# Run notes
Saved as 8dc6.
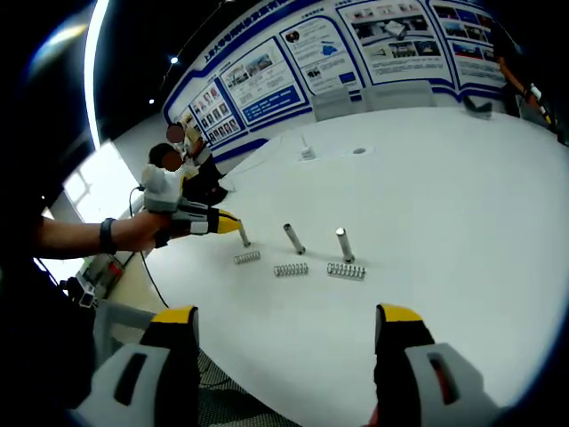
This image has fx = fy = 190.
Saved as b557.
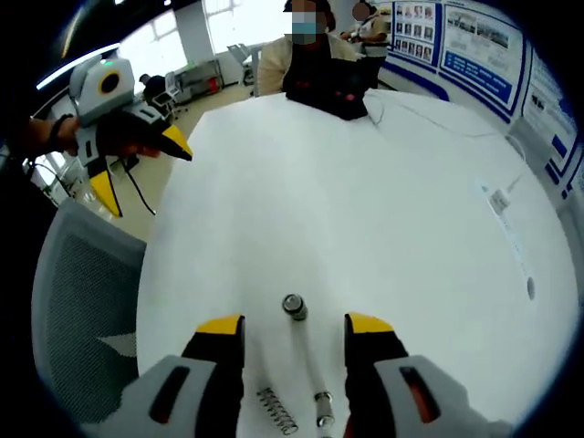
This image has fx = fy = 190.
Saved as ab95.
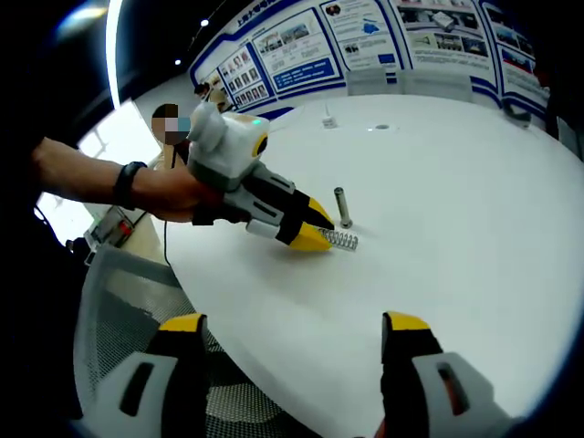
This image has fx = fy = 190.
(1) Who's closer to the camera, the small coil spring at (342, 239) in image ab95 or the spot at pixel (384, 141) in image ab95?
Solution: small coil spring at (342, 239) in image ab95
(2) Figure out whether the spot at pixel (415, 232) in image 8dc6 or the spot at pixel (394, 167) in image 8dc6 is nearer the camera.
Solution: spot at pixel (415, 232) in image 8dc6
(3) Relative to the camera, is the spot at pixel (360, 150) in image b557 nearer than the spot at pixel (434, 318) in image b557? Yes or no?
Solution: no
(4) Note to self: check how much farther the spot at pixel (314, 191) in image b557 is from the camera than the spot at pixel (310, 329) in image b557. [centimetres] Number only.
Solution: 8.9
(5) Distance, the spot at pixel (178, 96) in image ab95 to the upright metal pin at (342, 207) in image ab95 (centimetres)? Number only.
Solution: 507.2
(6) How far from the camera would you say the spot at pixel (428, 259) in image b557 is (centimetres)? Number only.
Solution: 17.7
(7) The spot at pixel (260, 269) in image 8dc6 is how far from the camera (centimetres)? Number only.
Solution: 30.6
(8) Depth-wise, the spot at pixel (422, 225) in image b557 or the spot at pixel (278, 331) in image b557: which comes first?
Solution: spot at pixel (278, 331) in image b557
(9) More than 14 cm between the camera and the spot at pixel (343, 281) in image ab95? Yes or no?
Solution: yes
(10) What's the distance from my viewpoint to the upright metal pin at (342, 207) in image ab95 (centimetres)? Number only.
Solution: 22.7
